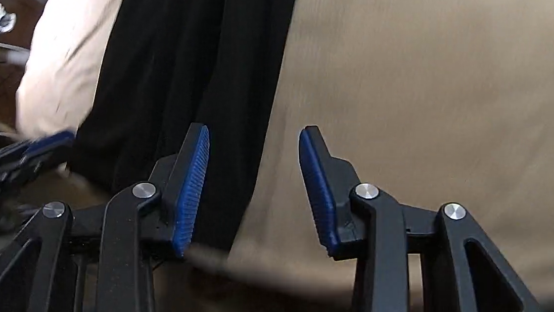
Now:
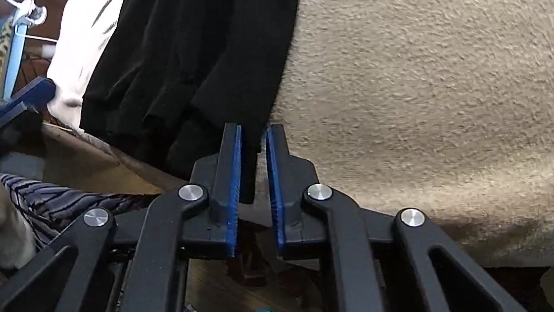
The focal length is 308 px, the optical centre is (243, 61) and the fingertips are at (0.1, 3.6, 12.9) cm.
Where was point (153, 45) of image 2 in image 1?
[142, 103]
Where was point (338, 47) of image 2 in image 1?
[323, 117]
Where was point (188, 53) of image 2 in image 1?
[178, 116]
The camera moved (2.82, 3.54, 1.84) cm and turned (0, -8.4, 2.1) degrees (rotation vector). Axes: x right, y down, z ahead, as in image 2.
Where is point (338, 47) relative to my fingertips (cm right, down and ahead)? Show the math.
Same point in image 1: (323, 117)
Lens distortion: small
Corrected for the turn = (323, 117) rotated by (0, 8.4, -2.1) degrees = (376, 116)
Disparity in y = 116 - 47 = 69 px
Pixels from centre = 116 - 61 = 55 px
Depth = (focal length * move down - pixels from centre * move ahead) / disparity = (308 * 3.54 - 55 * 1.84) / 69 = (1090.32 - 101.2) / 69 = 989.12 / 69 = 14.3 cm
Right of the camera = (x - centre x) * depth / focal length = (338 - 243) * 14.3 / 308 = 4.4 cm
Down from the camera = (y - centre y) * depth / focal length = (47 - 61) * 14.3 / 308 = -0.7 cm
From the fingertips = (right, down, depth) - fingertips = (4.4, -0.7, 14.3) - (0.1, 3.6, 12.9) = (4.3, -4.3, 1.4) cm
Would closing now pinch that exact spot? no
